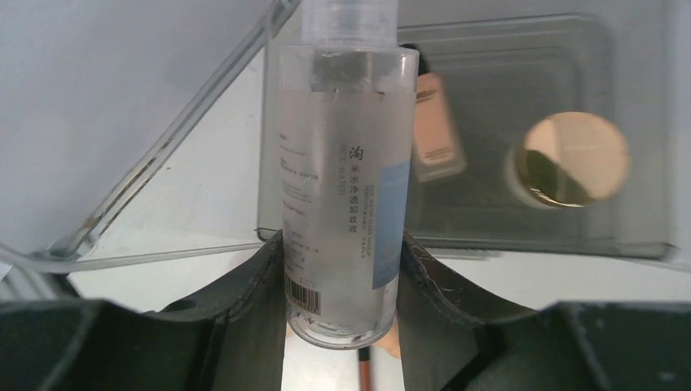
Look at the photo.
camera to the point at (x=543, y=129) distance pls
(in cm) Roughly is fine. 21 cm
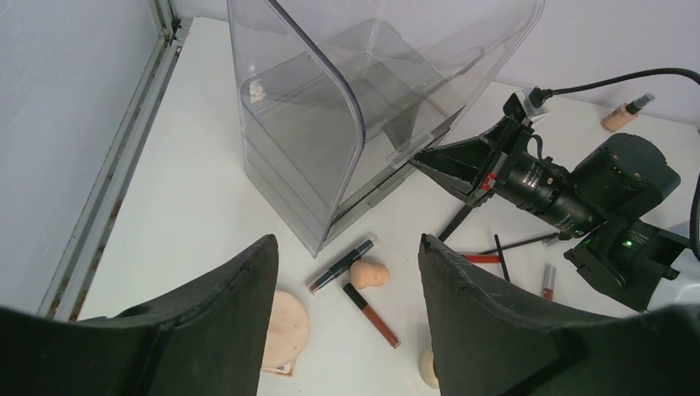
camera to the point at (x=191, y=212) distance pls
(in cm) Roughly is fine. 49 cm
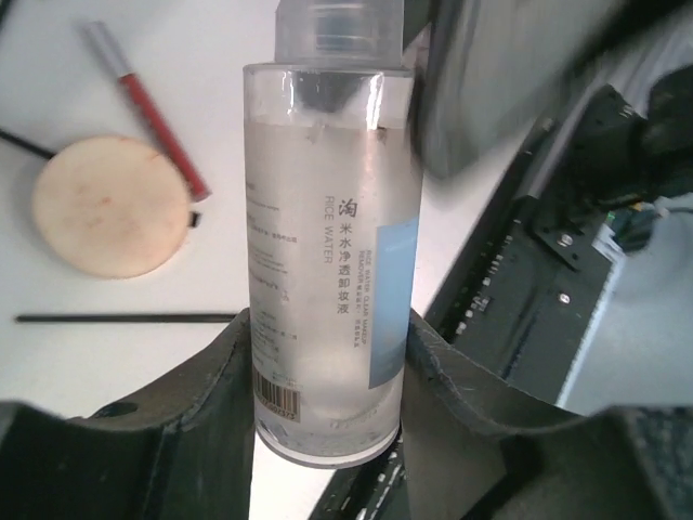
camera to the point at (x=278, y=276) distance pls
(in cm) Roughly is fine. 10 cm
